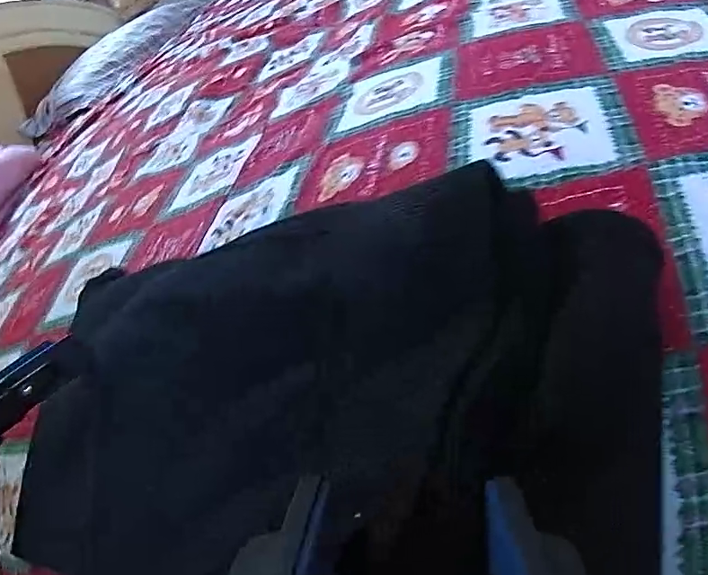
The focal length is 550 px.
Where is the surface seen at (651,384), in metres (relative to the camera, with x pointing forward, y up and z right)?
(0.135, -0.025, 0.082)

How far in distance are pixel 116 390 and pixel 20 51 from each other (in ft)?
5.39

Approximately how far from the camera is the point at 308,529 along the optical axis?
3.50 inches

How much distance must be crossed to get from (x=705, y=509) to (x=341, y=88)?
15.80 inches

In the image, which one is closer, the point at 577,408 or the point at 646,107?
the point at 577,408

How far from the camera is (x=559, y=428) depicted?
0.441 feet

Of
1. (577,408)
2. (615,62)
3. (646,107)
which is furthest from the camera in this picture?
(615,62)

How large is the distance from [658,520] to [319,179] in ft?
0.88

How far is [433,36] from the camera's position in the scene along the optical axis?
1.410 feet

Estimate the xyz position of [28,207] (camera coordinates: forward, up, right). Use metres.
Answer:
(0.822, 0.149, -0.557)

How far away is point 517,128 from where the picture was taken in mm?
272

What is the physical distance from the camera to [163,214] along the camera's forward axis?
1.454ft

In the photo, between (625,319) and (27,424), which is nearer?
(625,319)

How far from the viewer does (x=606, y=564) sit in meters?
0.11

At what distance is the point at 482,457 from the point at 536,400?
0.03m

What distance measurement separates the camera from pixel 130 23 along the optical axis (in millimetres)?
1442

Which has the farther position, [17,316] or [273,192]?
[17,316]

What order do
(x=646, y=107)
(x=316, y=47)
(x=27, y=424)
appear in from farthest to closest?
(x=316, y=47), (x=27, y=424), (x=646, y=107)

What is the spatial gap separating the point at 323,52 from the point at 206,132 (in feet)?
0.48

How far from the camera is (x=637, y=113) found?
0.782ft

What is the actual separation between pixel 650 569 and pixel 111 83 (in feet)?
4.80

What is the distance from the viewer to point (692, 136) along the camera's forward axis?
0.681 ft

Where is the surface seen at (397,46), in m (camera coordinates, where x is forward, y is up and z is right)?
(0.449, 0.211, 0.034)
